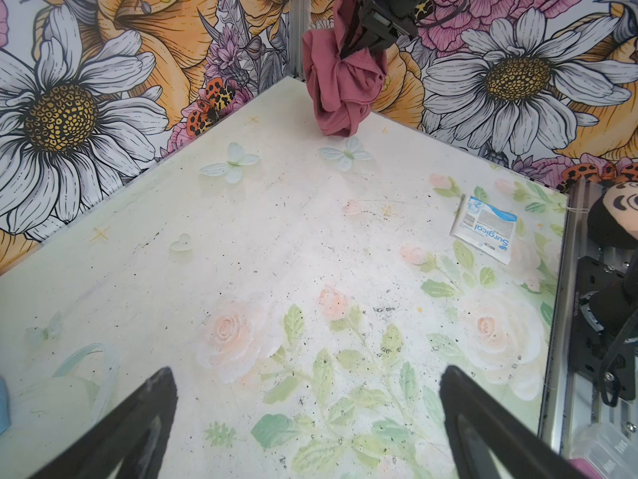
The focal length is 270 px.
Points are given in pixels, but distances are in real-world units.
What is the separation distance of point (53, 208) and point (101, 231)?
0.085 meters

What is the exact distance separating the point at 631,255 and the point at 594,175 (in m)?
0.186

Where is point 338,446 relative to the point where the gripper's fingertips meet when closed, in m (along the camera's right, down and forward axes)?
(0.025, 0.170, 0.217)

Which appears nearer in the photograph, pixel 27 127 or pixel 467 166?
pixel 27 127

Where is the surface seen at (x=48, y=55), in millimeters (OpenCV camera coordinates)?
(-360, -228, 338)

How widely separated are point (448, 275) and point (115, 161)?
607mm

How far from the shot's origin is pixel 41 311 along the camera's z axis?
0.361 metres

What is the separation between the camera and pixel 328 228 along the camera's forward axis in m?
0.469

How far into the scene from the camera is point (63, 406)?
310 millimetres

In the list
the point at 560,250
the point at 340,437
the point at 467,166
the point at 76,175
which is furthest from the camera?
the point at 467,166

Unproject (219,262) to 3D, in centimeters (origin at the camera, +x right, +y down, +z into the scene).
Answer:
(-15.7, 3.3, 42.0)

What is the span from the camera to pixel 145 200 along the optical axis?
0.471 meters

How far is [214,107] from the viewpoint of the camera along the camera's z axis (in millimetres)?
604

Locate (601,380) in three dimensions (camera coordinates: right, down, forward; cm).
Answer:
(36.5, 17.0, 36.6)

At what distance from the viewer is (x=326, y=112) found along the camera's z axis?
0.522 m

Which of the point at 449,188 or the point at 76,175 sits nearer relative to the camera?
the point at 76,175

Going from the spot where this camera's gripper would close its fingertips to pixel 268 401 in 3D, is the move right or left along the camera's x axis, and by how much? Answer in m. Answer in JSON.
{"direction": "left", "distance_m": 0.058}

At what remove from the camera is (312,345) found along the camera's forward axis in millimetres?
366

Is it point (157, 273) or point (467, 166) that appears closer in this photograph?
point (157, 273)

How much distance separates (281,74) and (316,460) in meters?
0.804

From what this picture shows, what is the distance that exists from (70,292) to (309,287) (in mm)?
343

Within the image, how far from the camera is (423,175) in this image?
1.819ft

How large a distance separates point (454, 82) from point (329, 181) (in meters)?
0.363

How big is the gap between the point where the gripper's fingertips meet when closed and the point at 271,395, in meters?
0.276

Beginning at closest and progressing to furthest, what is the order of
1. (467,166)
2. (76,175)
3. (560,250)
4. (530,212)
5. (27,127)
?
(27,127) → (76,175) → (560,250) → (530,212) → (467,166)

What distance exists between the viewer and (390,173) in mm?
552

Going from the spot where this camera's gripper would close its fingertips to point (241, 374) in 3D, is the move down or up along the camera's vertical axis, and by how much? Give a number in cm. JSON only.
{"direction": "down", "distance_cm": 11.1}
